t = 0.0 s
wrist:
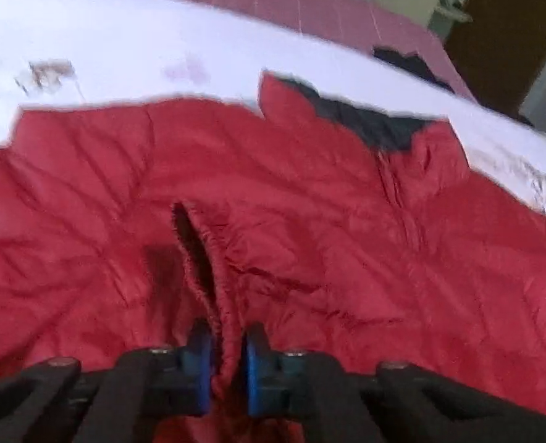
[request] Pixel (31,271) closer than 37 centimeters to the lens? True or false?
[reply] true
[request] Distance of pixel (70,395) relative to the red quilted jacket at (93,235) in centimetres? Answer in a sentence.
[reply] The segment joining the red quilted jacket at (93,235) and pixel (70,395) has a length of 13.0 centimeters.
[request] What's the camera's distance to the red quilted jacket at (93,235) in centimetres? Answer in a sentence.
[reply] In camera coordinates, the red quilted jacket at (93,235) has a depth of 20.3 centimeters.
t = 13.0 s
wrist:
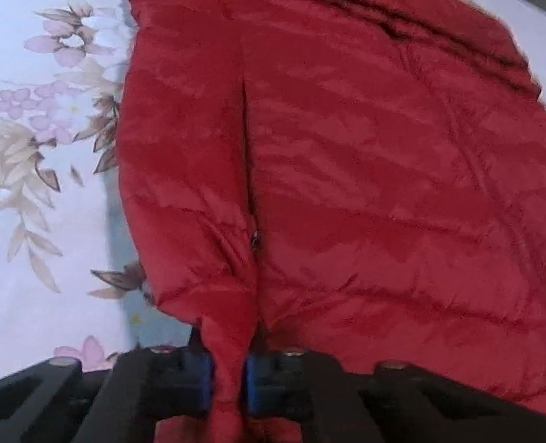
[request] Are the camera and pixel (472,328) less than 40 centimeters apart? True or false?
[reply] true
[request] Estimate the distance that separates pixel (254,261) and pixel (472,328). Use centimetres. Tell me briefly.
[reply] The 3D distance between pixel (254,261) and pixel (472,328) comes to 9.8 centimeters.
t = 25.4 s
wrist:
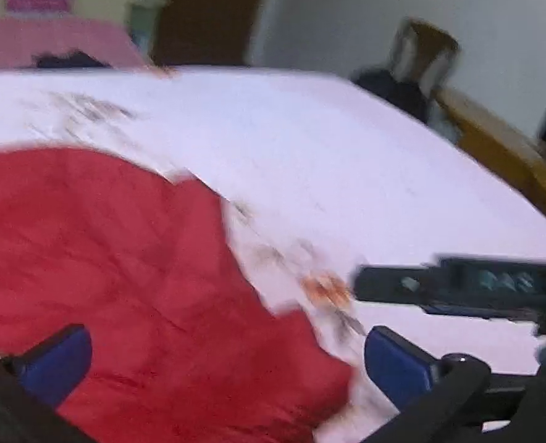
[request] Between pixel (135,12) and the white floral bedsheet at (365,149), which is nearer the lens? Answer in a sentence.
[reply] Between the white floral bedsheet at (365,149) and pixel (135,12), the one that comes first in depth is the white floral bedsheet at (365,149).
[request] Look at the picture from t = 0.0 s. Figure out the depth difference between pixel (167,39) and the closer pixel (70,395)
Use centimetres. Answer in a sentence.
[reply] How much farther pixel (167,39) is than pixel (70,395) from the camera: 30.1 centimeters.
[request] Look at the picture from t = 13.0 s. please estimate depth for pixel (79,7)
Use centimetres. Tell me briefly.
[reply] The distance between the lens and pixel (79,7) is 24.5 centimeters.
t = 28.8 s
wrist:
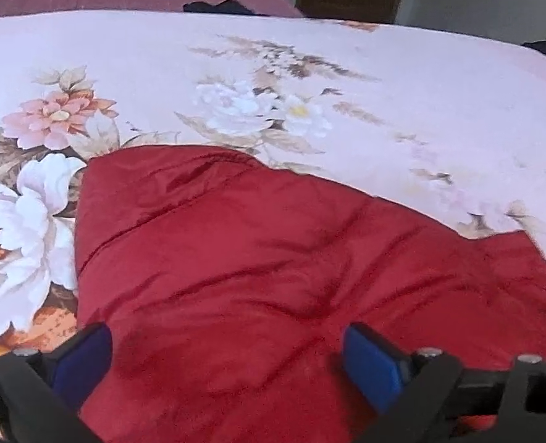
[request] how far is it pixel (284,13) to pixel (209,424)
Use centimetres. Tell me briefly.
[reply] Going straight from pixel (284,13) to pixel (209,424) covers 153.1 centimeters.
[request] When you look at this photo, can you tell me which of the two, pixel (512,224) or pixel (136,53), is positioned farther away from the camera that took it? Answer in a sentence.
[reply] Ranking pixel (512,224) and pixel (136,53) by depth, the farther comes out as pixel (136,53).
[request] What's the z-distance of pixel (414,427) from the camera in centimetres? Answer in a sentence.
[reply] Judging by eye, pixel (414,427) is 7.2 centimeters from the camera.
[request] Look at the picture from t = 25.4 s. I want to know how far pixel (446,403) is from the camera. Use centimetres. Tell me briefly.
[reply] The depth of pixel (446,403) is 7.9 centimeters.
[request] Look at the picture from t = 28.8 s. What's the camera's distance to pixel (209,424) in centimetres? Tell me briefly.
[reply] The camera depth at pixel (209,424) is 12.7 centimeters.
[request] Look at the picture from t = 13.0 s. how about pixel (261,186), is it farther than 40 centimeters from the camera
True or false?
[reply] false
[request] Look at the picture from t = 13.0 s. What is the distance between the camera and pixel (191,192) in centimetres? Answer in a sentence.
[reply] From where the picture was taken, pixel (191,192) is about 15.8 centimeters away.
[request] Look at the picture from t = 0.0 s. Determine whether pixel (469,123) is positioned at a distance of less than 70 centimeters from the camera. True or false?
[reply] true
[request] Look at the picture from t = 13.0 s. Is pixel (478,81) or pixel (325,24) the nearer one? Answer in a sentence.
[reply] Between pixel (478,81) and pixel (325,24), the one more in the foreground is pixel (325,24).
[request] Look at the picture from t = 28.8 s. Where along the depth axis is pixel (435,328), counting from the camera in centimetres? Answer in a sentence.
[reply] The distance from the camera to pixel (435,328) comes out to 16.5 centimeters.
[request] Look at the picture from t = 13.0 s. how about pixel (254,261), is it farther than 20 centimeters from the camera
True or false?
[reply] false
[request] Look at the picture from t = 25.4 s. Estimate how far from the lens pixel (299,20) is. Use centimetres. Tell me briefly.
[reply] The camera sees pixel (299,20) at a depth of 319.7 centimeters.
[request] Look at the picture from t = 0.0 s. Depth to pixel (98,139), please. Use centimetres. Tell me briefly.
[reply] The range from the camera to pixel (98,139) is 24.5 centimeters.
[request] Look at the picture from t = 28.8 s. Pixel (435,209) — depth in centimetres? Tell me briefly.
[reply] The z-distance from the camera to pixel (435,209) is 34.8 centimeters.
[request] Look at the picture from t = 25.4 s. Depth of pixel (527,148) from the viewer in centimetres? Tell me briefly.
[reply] Looking through the camera, pixel (527,148) is about 166.7 centimeters away.
